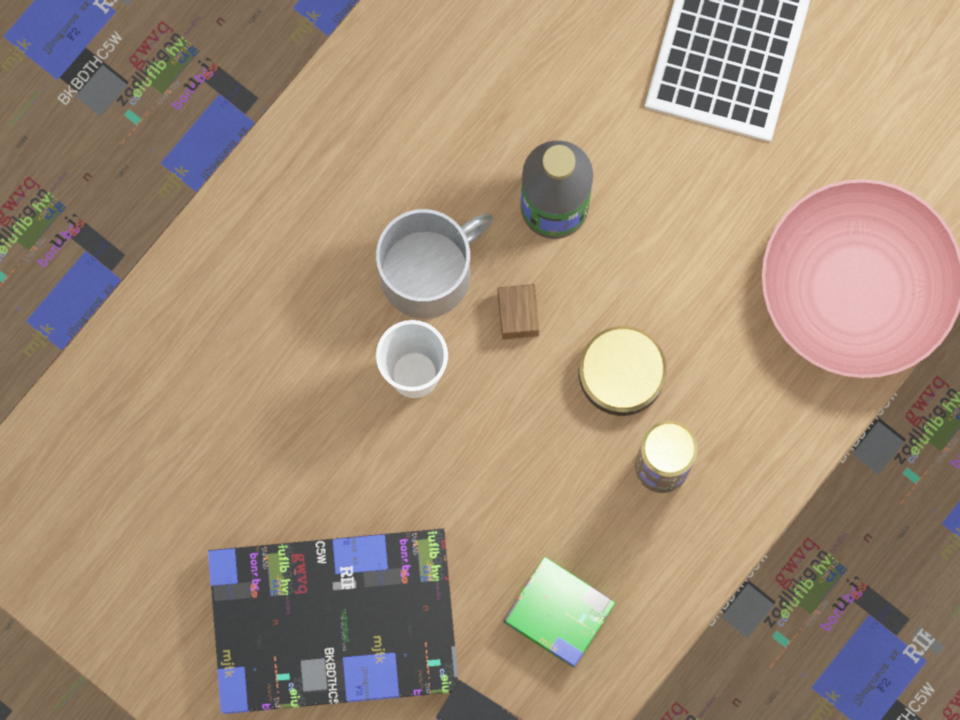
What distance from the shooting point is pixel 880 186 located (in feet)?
10.024

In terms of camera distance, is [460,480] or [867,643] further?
[867,643]

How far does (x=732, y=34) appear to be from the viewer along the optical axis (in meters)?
3.124

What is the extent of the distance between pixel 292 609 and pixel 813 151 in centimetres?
68.8

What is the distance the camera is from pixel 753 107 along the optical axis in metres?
3.112

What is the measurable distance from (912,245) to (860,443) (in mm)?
791

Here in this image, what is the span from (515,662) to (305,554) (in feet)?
0.751

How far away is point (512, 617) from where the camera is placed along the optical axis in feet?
9.893

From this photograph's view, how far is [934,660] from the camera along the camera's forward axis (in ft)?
12.475

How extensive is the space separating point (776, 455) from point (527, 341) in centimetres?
26.9

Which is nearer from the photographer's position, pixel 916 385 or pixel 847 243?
pixel 847 243

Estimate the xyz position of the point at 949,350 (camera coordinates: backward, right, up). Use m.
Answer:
(-3.865, 0.579, 0.012)

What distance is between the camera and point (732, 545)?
305.4cm

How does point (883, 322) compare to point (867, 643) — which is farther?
point (867, 643)

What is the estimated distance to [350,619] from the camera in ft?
9.889

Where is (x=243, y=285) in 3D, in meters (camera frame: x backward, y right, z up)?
(-3.098, -0.234, 0.074)

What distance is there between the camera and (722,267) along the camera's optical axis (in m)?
3.100
